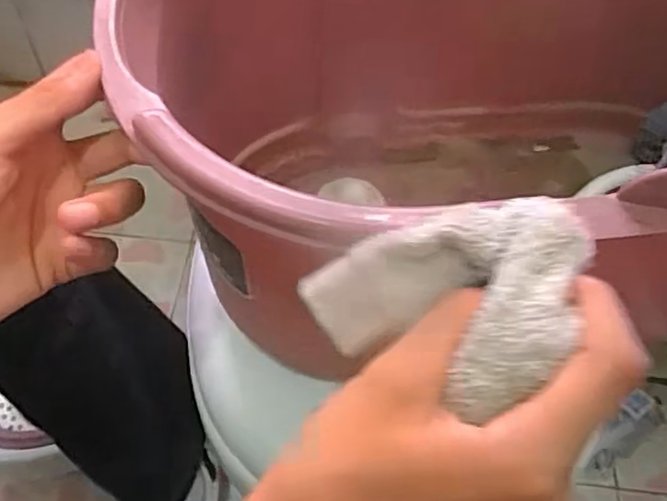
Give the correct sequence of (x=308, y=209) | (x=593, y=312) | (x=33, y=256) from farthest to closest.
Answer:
(x=33, y=256) > (x=308, y=209) > (x=593, y=312)

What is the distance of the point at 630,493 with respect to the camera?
825 millimetres

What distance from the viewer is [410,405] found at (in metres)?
0.210

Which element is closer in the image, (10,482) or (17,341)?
(17,341)

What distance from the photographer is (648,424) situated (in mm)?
836

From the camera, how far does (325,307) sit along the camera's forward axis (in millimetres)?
233

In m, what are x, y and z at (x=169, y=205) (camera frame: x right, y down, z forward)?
(-0.248, -0.068, 1.017)

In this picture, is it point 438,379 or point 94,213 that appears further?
point 94,213

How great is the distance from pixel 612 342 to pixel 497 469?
2.00 inches

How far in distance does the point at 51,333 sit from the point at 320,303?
44.7 centimetres

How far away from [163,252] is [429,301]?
839mm

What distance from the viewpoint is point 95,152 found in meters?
0.293

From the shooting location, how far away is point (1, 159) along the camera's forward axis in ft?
0.833

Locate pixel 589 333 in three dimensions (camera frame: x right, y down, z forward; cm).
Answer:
(7.8, 2.5, 20.4)

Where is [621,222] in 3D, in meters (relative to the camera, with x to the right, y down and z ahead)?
(0.110, -0.011, 0.255)

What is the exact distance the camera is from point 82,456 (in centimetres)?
59.3

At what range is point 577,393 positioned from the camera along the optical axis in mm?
193

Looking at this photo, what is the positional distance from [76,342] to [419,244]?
46.5 cm

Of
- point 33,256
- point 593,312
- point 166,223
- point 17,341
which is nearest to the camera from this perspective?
point 593,312

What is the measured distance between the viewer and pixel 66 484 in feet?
2.686

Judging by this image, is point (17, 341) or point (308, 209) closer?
point (308, 209)

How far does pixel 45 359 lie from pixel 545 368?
1.673ft

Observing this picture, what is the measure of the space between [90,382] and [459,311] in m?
0.467
